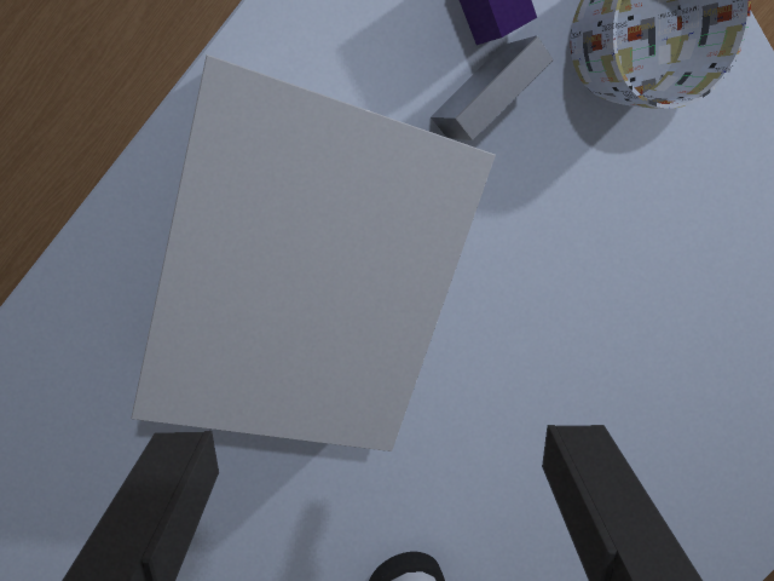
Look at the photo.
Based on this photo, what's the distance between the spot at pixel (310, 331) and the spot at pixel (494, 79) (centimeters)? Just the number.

23

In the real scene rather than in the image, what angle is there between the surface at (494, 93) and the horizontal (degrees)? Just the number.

0

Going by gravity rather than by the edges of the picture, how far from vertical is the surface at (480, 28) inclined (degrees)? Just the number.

0

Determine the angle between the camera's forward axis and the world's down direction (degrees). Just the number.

23

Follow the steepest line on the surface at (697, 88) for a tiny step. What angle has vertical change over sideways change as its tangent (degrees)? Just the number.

87

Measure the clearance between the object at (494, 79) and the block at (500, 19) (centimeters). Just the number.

1

